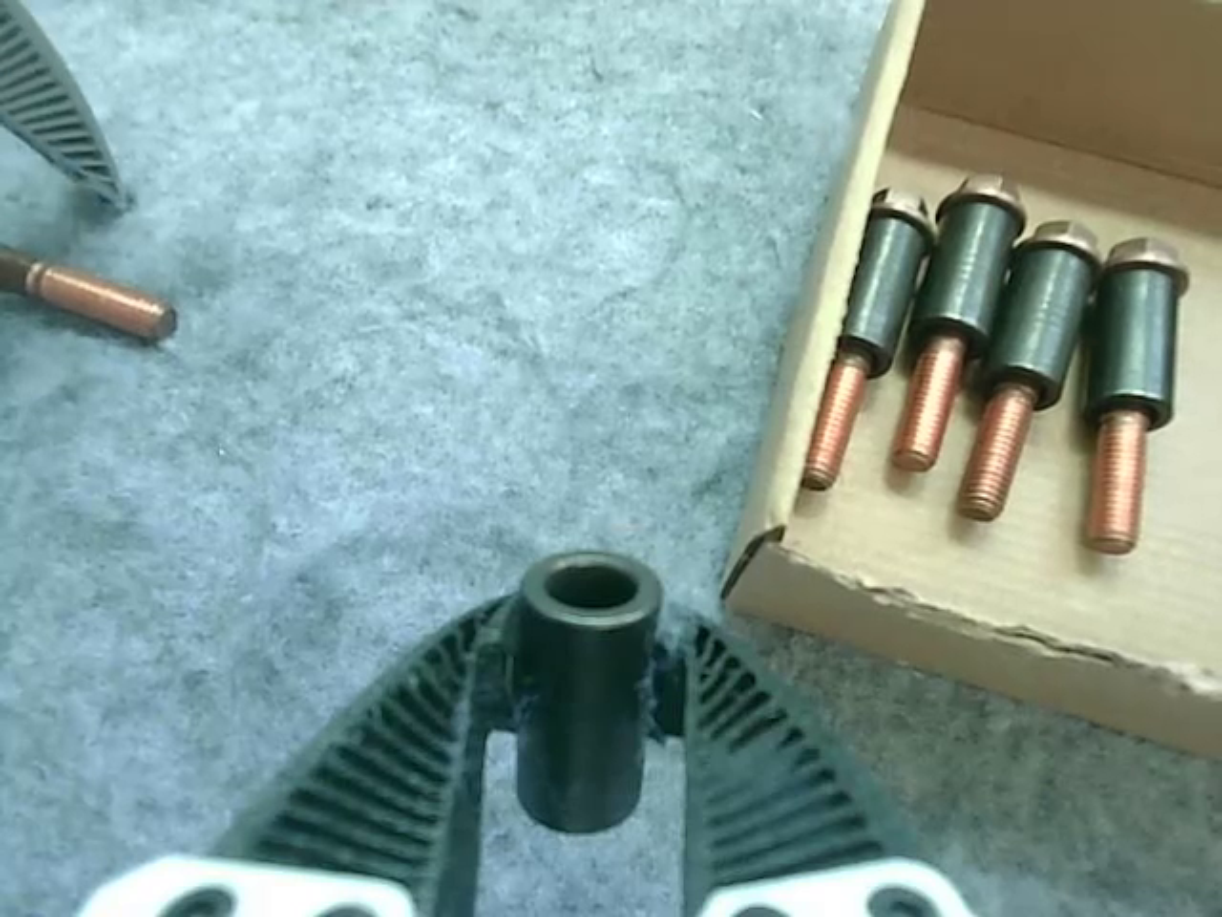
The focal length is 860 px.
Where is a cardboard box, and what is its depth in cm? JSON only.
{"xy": [1083, 100], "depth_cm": 21.8}
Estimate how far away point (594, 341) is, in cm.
20.3
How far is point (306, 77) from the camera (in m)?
0.229
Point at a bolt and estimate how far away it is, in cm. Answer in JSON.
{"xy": [982, 218], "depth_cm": 19.9}
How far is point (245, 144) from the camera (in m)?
0.220
